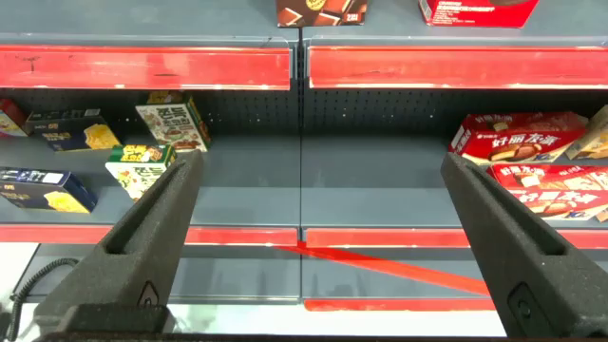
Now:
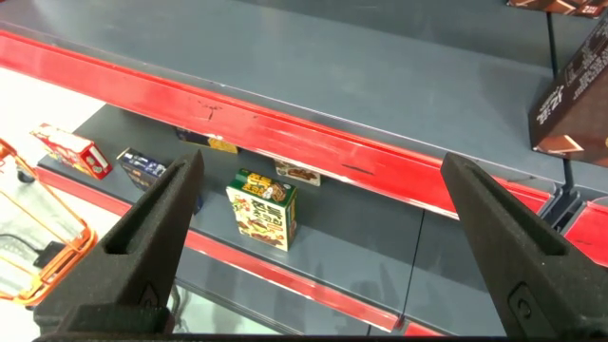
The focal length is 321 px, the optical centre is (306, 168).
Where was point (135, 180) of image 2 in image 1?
[12, 198]
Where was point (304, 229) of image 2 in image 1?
[202, 188]
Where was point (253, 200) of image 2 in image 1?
[134, 168]
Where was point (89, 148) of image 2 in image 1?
out of view
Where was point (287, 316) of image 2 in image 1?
[225, 286]
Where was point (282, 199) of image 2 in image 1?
[160, 158]
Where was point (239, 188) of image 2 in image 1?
[118, 161]
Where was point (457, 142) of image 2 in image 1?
[229, 34]
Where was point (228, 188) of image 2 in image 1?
[108, 165]
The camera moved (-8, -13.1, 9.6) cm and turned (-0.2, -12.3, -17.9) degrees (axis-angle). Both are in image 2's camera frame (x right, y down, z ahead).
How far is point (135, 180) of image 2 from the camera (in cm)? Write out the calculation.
Same point in image 1: (12, 198)
Lens distortion: small
Without the rotation = (12, 198) rotated by (0.2, 12.3, 17.9) degrees = (123, 124)
Disparity in y = 124 - 180 = -56 px
Pixels from centre = 124 - 168 = -44 px
Depth = (focal length * move down - pixels from centre * move ahead) / disparity = (321 * (-13.1) - (-44) * 9.6) / (-56) = (-4205.1 - (-422.4)) / (-56) = -3782.7 / (-56) = 67.5 cm
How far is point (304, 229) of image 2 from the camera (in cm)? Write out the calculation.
Same point in image 1: (202, 188)
Lens distortion: small
Without the rotation = (202, 188) rotated by (0.2, 12.3, 17.9) degrees = (272, 165)
Disparity in y = 165 - 229 = -64 px
Pixels from centre = 165 - 168 = -3 px
Depth = (focal length * move down - pixels from centre * move ahead) / disparity = (321 * (-13.1) - (-3) * 9.6) / (-64) = (-4205.1 - (-28.8)) / (-64) = -4176.3 / (-64) = 65.3 cm
